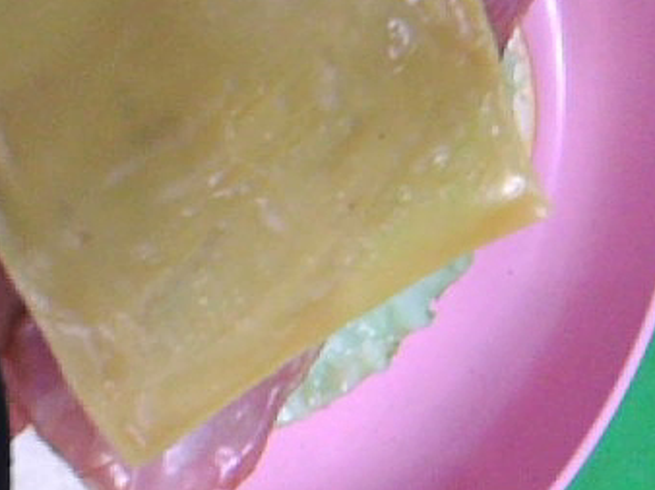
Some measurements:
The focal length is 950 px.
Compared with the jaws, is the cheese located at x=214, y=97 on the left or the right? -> Left.
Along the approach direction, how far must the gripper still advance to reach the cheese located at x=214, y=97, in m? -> Roughly 0.046 m.
